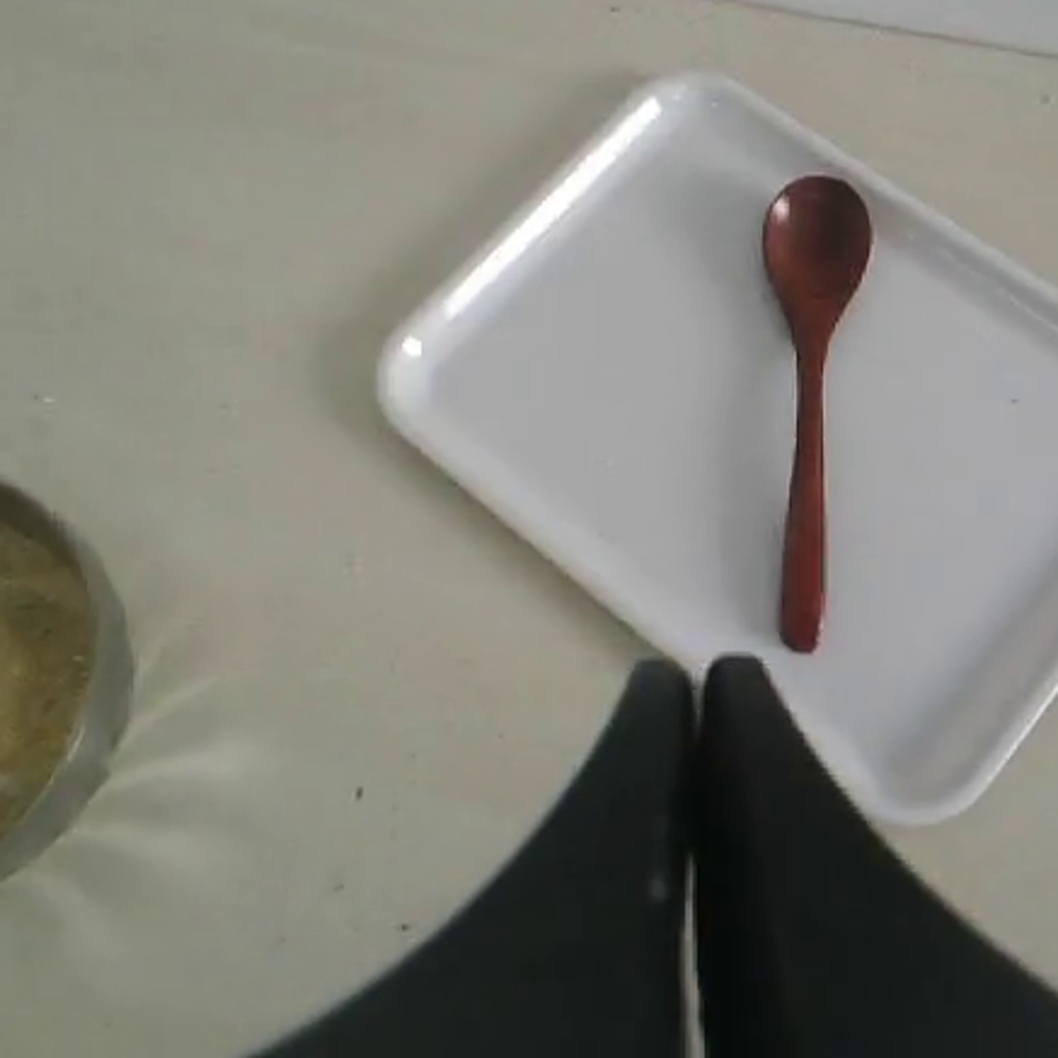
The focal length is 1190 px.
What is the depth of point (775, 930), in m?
0.072
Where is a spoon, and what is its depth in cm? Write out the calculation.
Position in the image: (817, 240)
Opposite edges: (817, 175), (817, 642)
Size in pixels = 642 - 175 = 467 px
Actual size ≈ 17.2 cm
Depth = focal length × actual size / size in pixels = 1190 × 17.2 / 467 = 43.8 cm
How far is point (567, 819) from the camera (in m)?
0.085
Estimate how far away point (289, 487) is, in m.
0.433
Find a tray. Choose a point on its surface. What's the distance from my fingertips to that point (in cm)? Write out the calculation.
Where the fingertips would meet: at (701, 744), depth ≈ 12.0 cm
Tray: at (596, 378), depth ≈ 44.0 cm
Forward = object depth - fingertip depth = 44.0 - 12.0 = 32.0 cm
Right of the fingertips ≈ -4.0 cm
Down from the fingertips ≈ -5.0 cm
Straight-line distance = √(forward² + right² + down²) = √(32.0² + (-4.0)² + (-5.0)²) = 32.6 cm
